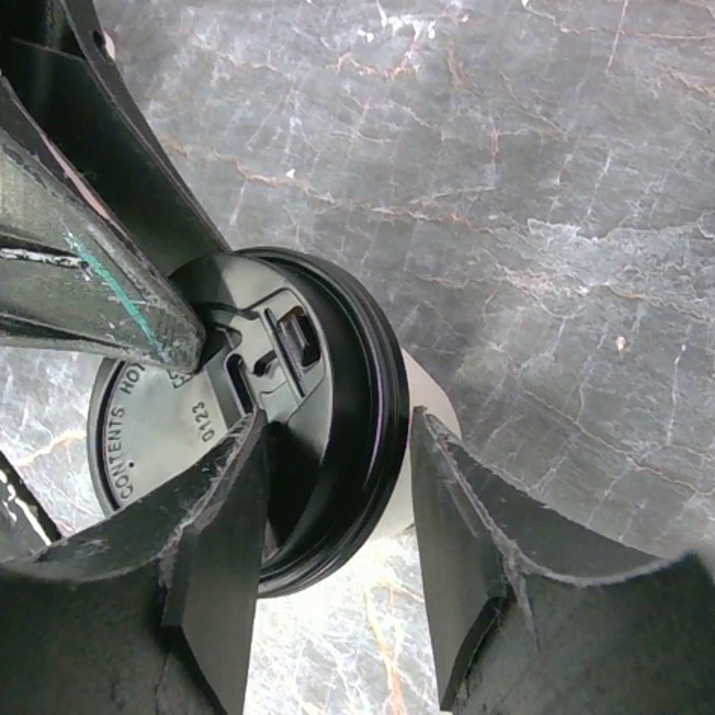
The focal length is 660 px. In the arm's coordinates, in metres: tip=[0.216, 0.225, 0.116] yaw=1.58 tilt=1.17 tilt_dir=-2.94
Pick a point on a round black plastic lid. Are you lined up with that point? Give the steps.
Round black plastic lid: at (304, 359)
Where the gripper would land if lowered straight down: (340, 427)
Gap right in the picture ≈ -0.003 m
Gap up in the picture ≈ 0.014 m
Picture right, in the arm's axes = (cos(yaw), sin(yaw)) = (cos(1.58), sin(1.58)) = (-0.009, 1.000)
Picture up, in the arm's axes = (-sin(yaw), cos(yaw)) = (-1.000, -0.009)
Move = gap right * picture right + gap up * picture up = -0.003 * (-0.009, 1.000) + 0.014 * (-1.000, -0.009) = (-0.014, -0.003) m
Target = tip + move = (0.216, 0.225) + (-0.014, -0.003) = (0.202, 0.222) m
Distance to move = sqrt((-0.014)^2 + (-0.003)^2) = 0.014 m
Lined up (within 0.02 m)? 0.014 < 0.02, so yes
